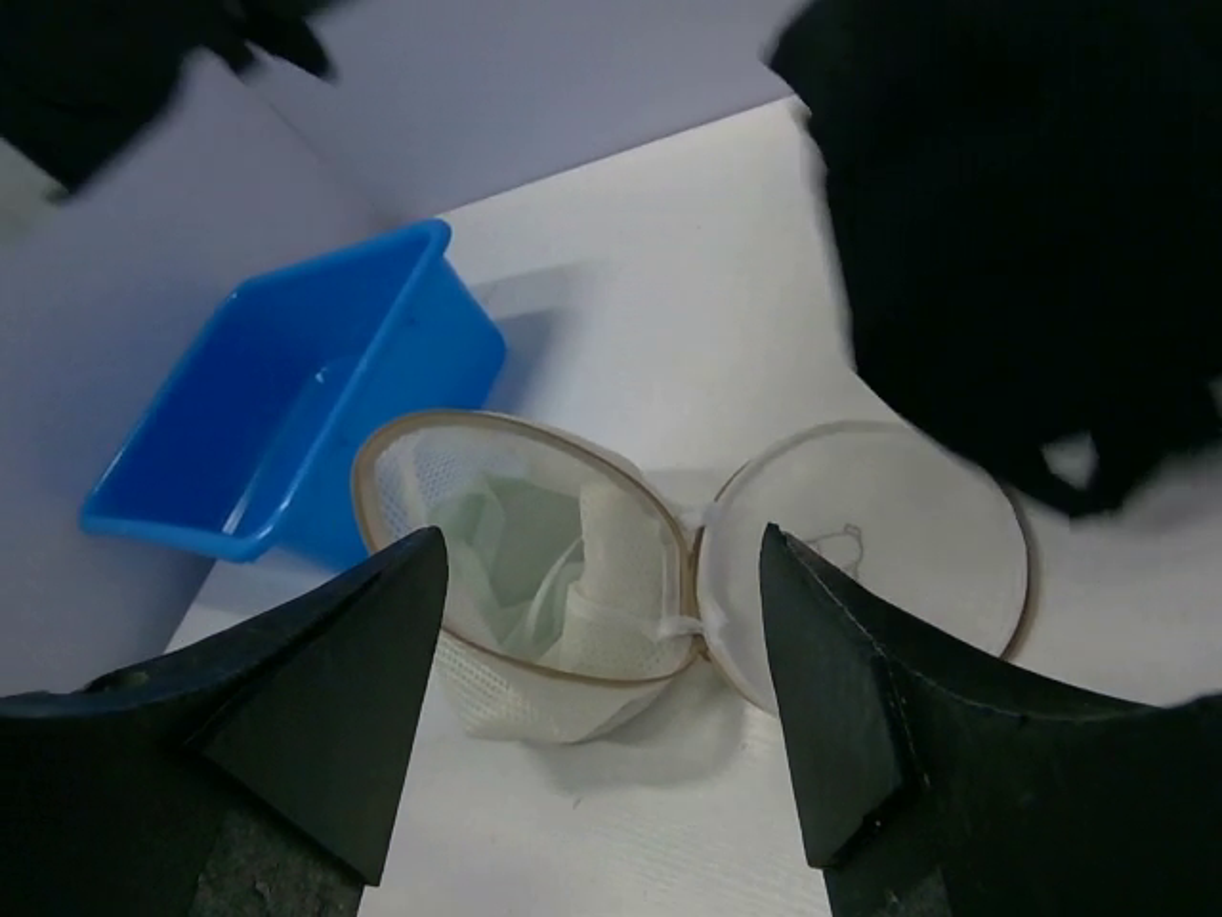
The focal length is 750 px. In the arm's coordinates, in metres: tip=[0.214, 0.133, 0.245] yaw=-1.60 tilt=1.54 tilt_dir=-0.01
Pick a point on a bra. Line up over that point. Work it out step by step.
Bra: at (510, 545)
Spot straight below the gripper: (937, 801)
Offset right in the image ≈ -0.201 m
Offset up in the image ≈ 0.157 m
Image right, in the arm's axes = (cos(yaw), sin(yaw)) = (cos(-1.60), sin(-1.60)) = (-0.029, -1.000)
Image up, in the arm's axes = (-sin(yaw), cos(yaw)) = (1.000, -0.029)
Move = offset right × image right + offset up × image up = -0.201 × (-0.029, -1.000) + 0.157 × (1.000, -0.029) = (0.163, 0.196) m
New position = tip + move = (0.214, 0.133) + (0.163, 0.196) = (0.377, 0.329) m
Distance to move = √(0.163² + 0.196²) = 0.255 m
Lined up already (within 0.02 m)? 0.255 ≥ 0.02, so no
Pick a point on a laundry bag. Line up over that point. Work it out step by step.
Laundry bag: at (535, 702)
Spot straight below the gripper: (937, 801)
Offset right in the image ≈ -0.159 m
Offset up in the image ≈ 0.049 m
Image right, in the arm's axes = (cos(yaw), sin(yaw)) = (cos(-1.60), sin(-1.60)) = (-0.029, -1.000)
Image up, in the arm's axes = (-sin(yaw), cos(yaw)) = (1.000, -0.029)
Move = offset right × image right + offset up × image up = -0.159 × (-0.029, -1.000) + 0.049 × (1.000, -0.029) = (0.054, 0.158) m
New position = tip + move = (0.214, 0.133) + (0.054, 0.158) = (0.268, 0.291) m
Distance to move = √(0.054² + 0.158²) = 0.167 m
Lined up already (within 0.02 m)? 0.167 ≥ 0.02, so no
